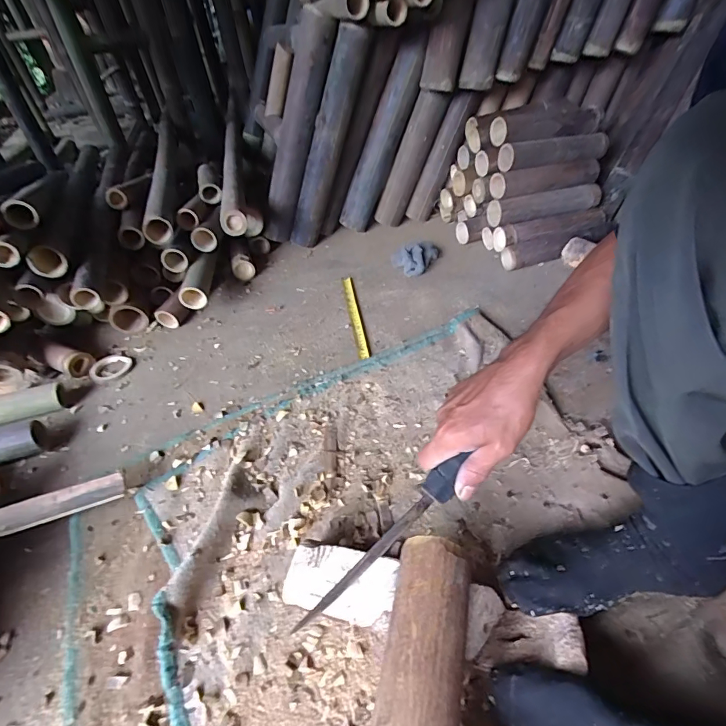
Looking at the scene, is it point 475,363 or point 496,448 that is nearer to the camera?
point 496,448

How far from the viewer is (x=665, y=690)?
1.343ft

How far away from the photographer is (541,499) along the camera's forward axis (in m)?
0.56

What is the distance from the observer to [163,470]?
0.65 m

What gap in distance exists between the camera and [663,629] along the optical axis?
17.64 inches

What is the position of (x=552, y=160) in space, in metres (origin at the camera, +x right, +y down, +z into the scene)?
(0.426, -0.455, 0.960)

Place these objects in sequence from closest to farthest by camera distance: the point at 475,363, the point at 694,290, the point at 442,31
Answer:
the point at 694,290 → the point at 475,363 → the point at 442,31

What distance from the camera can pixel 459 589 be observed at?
0.40 metres

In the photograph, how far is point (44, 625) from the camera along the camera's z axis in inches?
19.91

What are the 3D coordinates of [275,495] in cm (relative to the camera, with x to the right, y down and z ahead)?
(-12.3, 18.5, 59.4)

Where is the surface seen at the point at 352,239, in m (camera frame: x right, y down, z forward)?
(-0.029, -0.331, 1.145)

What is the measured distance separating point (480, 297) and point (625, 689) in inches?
26.18

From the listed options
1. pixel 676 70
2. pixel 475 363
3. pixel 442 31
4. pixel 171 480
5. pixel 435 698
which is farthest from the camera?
pixel 676 70

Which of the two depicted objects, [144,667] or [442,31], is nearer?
[144,667]

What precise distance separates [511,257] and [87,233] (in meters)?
0.88

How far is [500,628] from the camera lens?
44.7 cm

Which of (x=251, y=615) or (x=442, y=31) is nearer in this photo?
(x=251, y=615)

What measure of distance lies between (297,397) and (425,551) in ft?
1.24

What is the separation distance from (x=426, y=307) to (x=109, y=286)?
63.0cm

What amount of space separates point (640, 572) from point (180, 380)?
29.32 inches

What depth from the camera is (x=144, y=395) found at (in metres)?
0.78

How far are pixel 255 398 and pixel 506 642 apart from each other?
1.667 ft

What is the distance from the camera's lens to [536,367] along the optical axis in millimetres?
387
